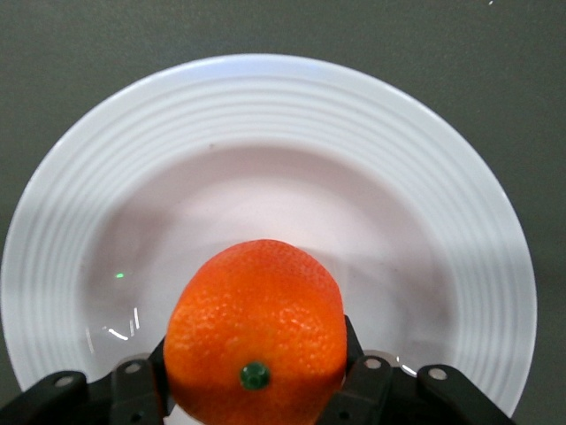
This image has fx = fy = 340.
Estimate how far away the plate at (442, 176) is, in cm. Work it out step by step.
Real size ≈ 20.7 cm
Opposite edges: (14, 215), (525, 241)
Size in pixels = √((525 − 14)² + (241 − 215)²) = 512 px
Depth = focal length × real size ÷ size in pixels = 340 × 20.7 ÷ 512 = 13.7 cm
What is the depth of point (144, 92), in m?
0.132
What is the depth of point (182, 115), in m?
0.135
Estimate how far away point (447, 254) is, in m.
0.143
